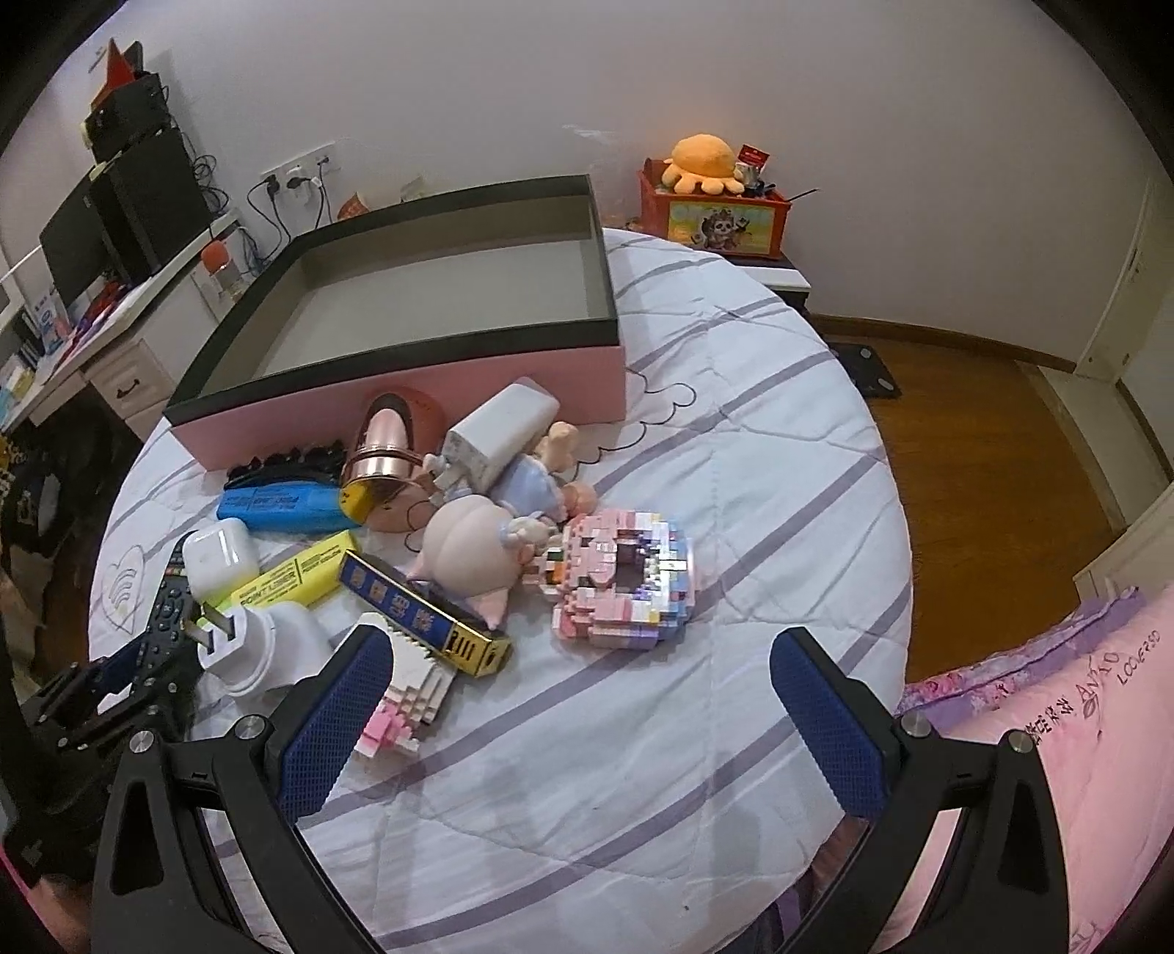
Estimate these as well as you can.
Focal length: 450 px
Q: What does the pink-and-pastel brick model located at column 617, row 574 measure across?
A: 6.2 cm
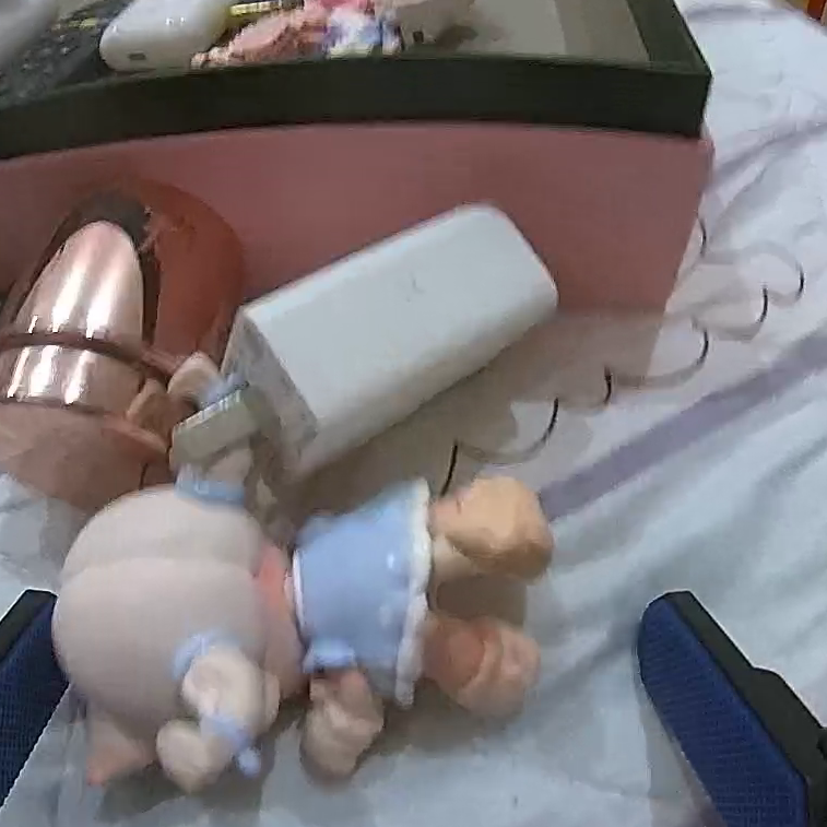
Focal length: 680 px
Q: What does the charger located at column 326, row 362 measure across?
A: 2.4 cm
